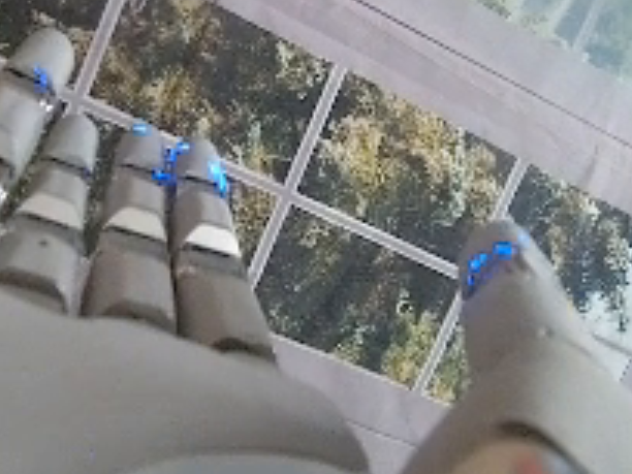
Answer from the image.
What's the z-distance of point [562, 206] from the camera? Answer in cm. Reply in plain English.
From where the picture was taken, point [562, 206] is about 68.5 centimeters away.
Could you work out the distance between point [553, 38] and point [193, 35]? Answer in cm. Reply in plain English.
In the real scene, point [553, 38] and point [193, 35] are separated by 32.7 centimeters, point to point.
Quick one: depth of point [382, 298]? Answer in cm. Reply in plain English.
Measured from the camera, point [382, 298] is 66.6 centimeters away.
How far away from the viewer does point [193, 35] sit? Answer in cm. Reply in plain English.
The picture puts point [193, 35] at a depth of 56.1 centimeters.
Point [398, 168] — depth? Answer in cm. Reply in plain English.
In camera coordinates, point [398, 168] has a depth of 63.7 centimeters.
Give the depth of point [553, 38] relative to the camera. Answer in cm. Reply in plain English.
The estimated depth of point [553, 38] from the camera is 63.8 centimeters.
